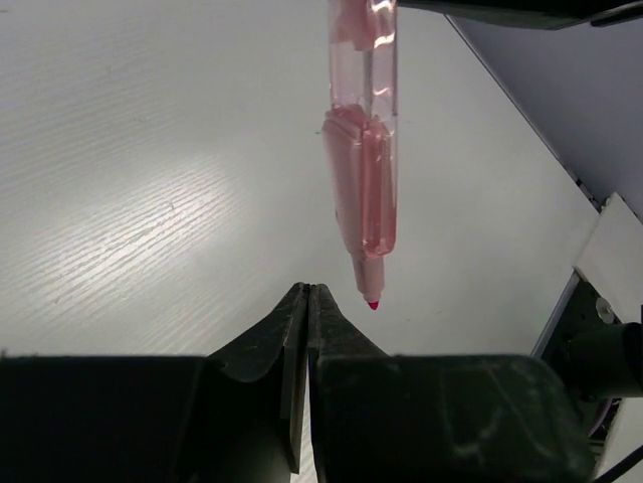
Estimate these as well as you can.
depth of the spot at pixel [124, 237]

Roughly 23.9 centimeters.

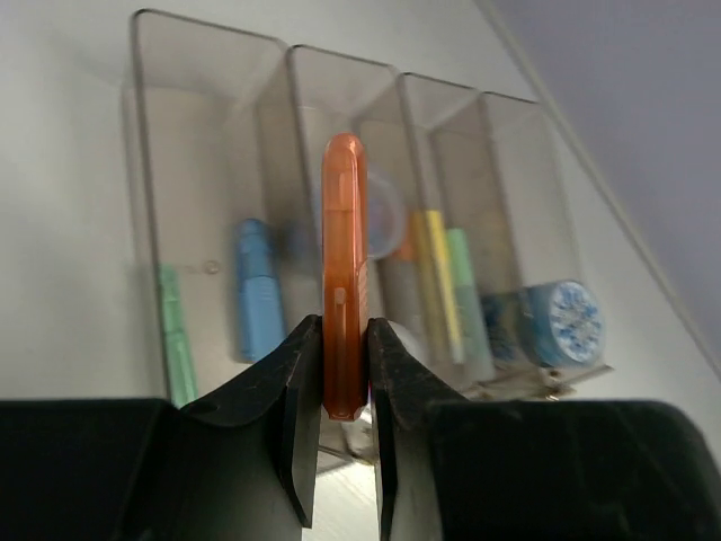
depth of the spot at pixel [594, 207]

Roughly 50.1 centimeters.

